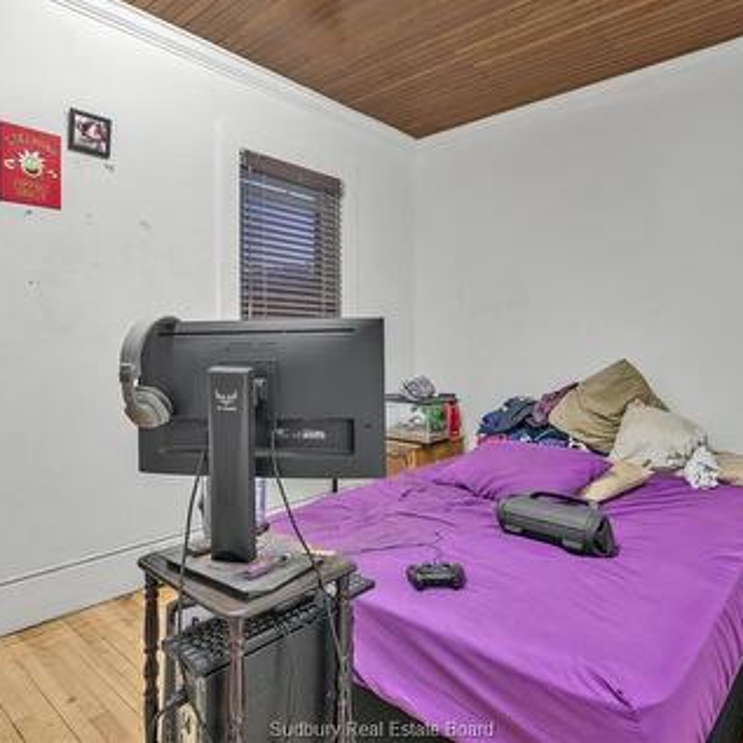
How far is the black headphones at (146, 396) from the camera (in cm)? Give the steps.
Edges: (152, 319), (145, 430)
True size: about 24.5 cm
Size in the image = sqrt((152 - 145)^2 + (430 - 319)^2) = 111 px
Focal length: about 570 px
Distance = focal length * true size / size in the image = 570 * 24.5 / 111 = 125.8 cm
